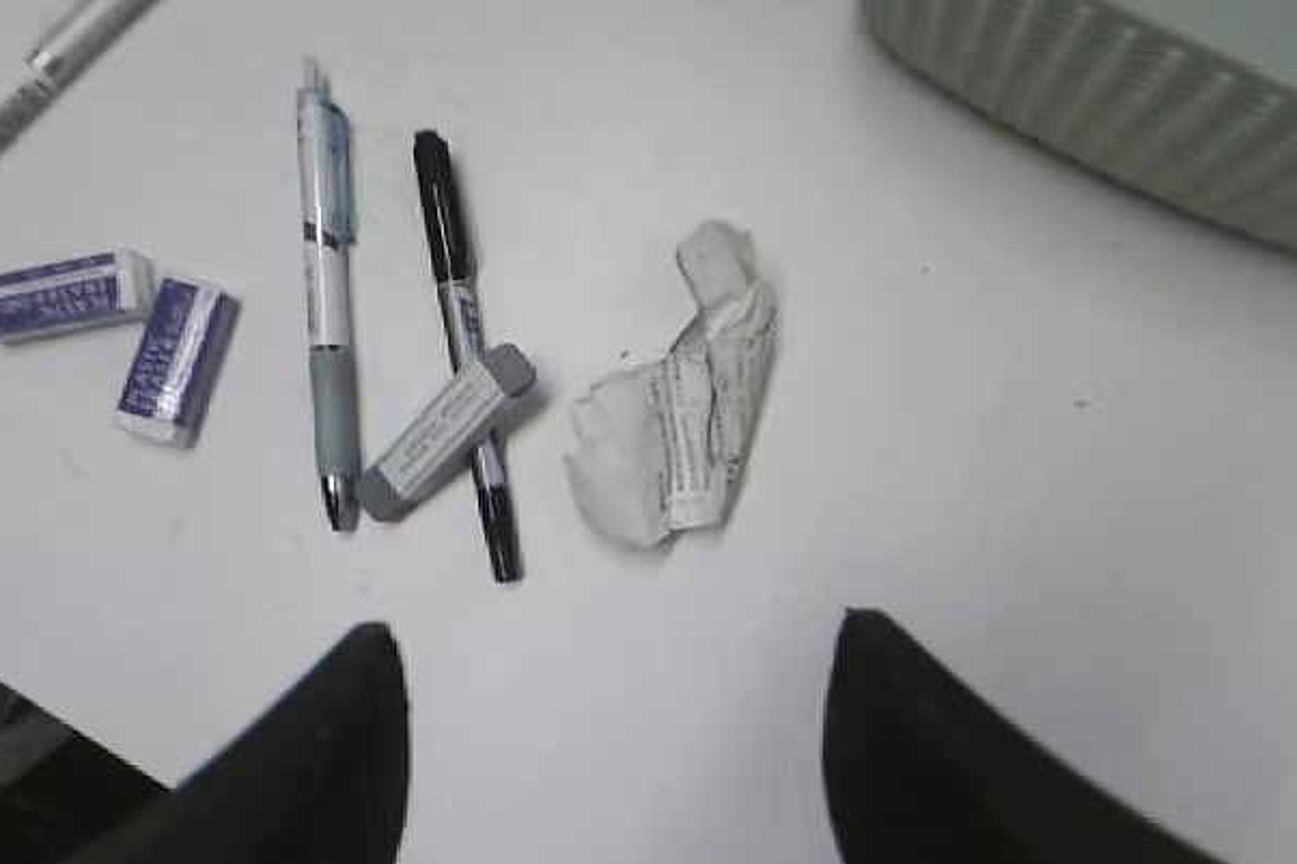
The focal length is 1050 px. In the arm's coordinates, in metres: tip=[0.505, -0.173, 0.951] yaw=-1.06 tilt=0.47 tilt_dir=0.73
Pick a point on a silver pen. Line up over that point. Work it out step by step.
Silver pen: at (48, 70)
Going straight down, the gripper lands at: (677, 586)
Offset right in the image ≈ -0.193 m
Offset up in the image ≈ 0.160 m
Image right, in the arm's axes = (cos(yaw), sin(yaw)) = (cos(-1.06), sin(-1.06)) = (0.489, -0.872)
Image up, in the arm's axes = (-sin(yaw), cos(yaw)) = (0.872, 0.489)
Move = offset right * image right + offset up * image up = -0.193 * (0.489, -0.872) + 0.160 * (0.872, 0.489) = (0.045, 0.247) m
Target = tip + move = (0.505, -0.173) + (0.045, 0.247) = (0.550, 0.074) m
Length of the move = sqrt(0.045^2 + 0.247^2) = 0.251 m
Lined up before the move (within 0.02 m)? 0.251 >= 0.02, so no
